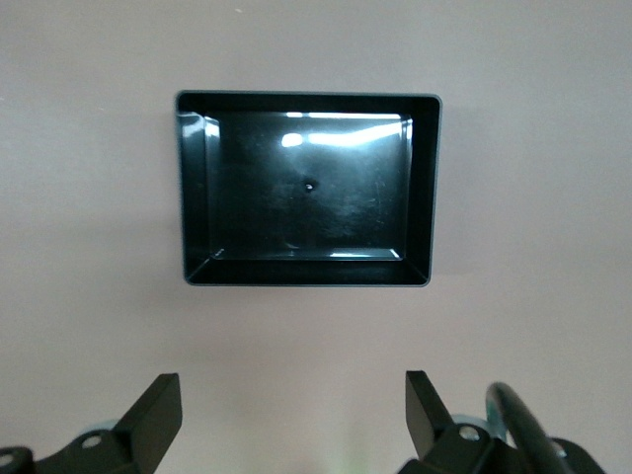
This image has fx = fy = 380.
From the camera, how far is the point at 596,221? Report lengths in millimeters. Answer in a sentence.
From where the picture was taken, the point at 596,221 is about 591 mm away.
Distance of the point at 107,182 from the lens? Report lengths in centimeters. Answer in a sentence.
Along the camera's viewing axis, the point at 107,182 is 57.2 cm out.
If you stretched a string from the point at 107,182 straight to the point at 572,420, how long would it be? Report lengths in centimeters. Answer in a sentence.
The point at 107,182 and the point at 572,420 sit about 86.3 cm from each other.
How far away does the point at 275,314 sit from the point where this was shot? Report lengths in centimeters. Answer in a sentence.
Along the camera's viewing axis, the point at 275,314 is 61.6 cm out.
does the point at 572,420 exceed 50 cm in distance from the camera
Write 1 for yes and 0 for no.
1
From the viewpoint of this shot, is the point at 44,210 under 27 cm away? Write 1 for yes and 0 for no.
0
